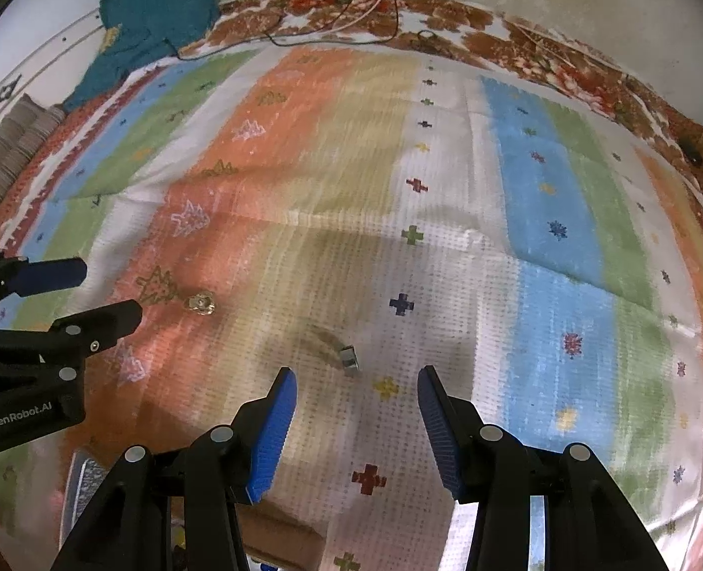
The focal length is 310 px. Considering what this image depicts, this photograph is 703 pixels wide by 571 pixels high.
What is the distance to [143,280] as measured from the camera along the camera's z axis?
0.213m

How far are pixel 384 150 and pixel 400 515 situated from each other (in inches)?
11.76

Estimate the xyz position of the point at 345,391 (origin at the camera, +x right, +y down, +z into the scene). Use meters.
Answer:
(-0.004, 0.065, 0.182)

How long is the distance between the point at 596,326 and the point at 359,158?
26.2 centimetres

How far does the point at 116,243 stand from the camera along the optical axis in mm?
228

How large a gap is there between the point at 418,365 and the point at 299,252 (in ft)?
0.384

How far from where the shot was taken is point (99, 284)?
208mm

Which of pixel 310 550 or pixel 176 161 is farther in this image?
pixel 176 161

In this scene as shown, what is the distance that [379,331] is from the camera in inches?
7.79

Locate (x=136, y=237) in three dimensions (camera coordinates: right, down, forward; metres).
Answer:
(-0.198, -0.046, 0.232)

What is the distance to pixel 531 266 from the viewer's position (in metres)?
0.212

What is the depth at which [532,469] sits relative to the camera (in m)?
0.060

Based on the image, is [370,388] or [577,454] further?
[370,388]

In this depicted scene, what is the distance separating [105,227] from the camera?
9.32 inches

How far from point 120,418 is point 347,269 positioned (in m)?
0.205

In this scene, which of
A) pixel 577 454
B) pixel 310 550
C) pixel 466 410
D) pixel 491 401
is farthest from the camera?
pixel 491 401

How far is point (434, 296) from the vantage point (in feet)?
0.679
